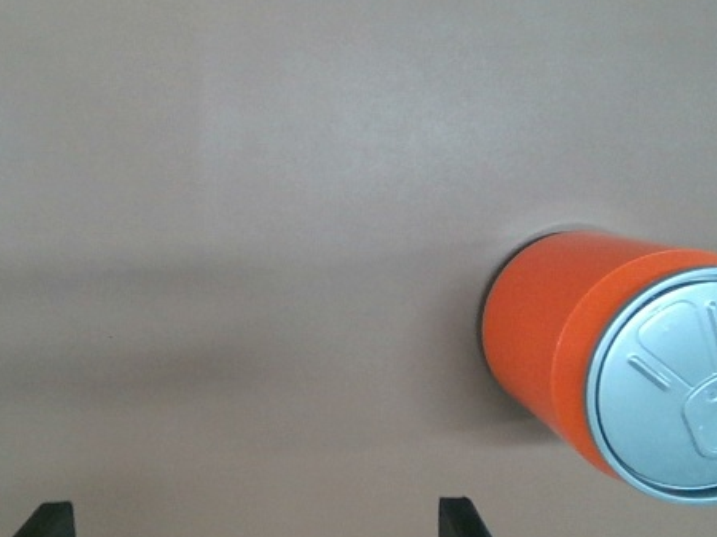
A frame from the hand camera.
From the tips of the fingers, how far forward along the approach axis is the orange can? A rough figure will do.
24 cm
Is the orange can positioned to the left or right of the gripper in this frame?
Right
